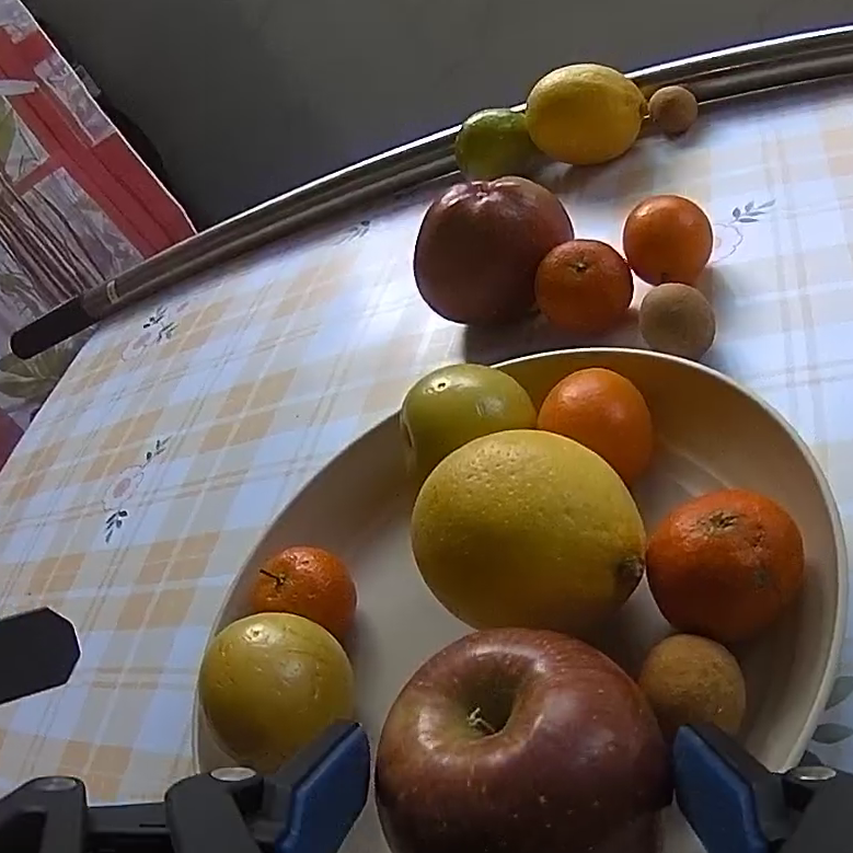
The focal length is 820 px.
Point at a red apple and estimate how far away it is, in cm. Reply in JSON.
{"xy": [516, 781], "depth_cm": 11.2}
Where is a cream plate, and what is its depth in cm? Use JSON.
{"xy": [822, 513], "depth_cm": 19.0}
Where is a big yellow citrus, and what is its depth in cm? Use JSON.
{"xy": [527, 529], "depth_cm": 19.5}
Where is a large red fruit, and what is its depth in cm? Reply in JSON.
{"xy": [494, 250], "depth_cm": 31.2}
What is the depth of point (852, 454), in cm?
23.1
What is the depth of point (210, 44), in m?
1.360
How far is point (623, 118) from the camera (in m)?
0.379
